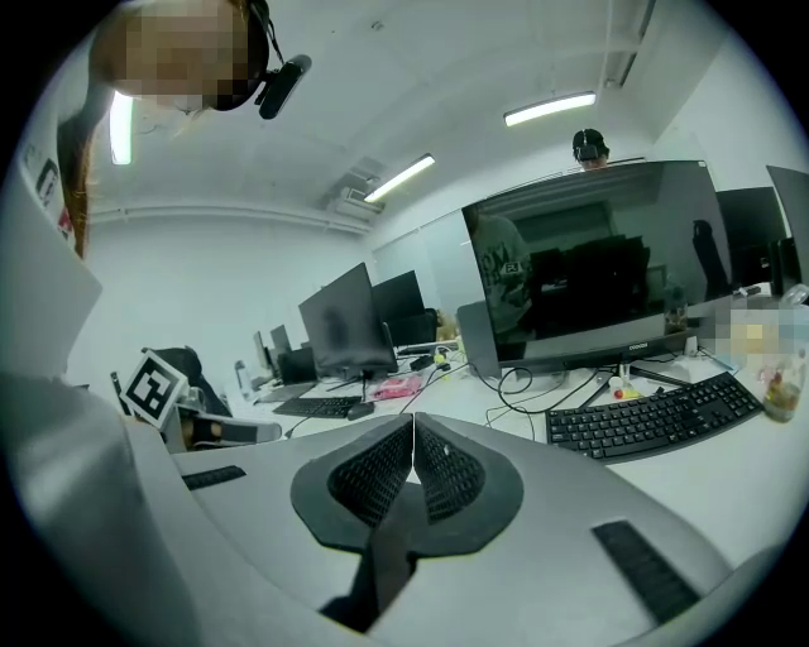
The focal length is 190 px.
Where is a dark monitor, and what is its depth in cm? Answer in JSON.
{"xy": [341, 317], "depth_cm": 70.8}
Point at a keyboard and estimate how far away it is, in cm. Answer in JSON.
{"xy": [307, 407], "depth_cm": 65.8}
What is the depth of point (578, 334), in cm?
30.7
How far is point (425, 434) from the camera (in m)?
0.091
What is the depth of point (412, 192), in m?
2.970
